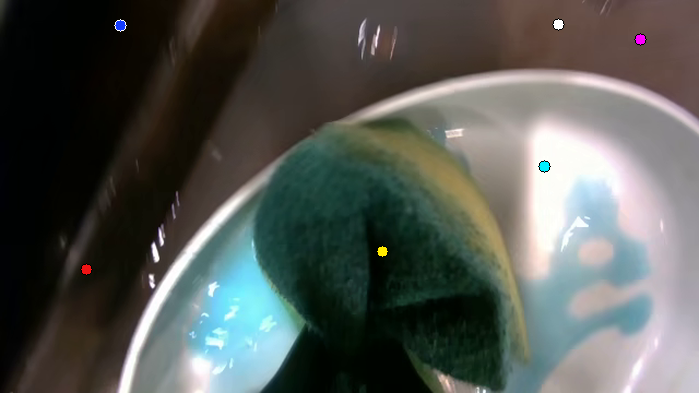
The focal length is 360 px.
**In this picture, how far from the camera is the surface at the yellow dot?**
~7.7 cm

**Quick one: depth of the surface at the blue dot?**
~7.1 cm

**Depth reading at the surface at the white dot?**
~9.2 cm

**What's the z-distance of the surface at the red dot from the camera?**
~8.4 cm

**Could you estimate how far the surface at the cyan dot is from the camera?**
~10.3 cm

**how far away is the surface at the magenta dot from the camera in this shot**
~9.8 cm

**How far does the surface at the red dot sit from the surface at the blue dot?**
~5.6 cm

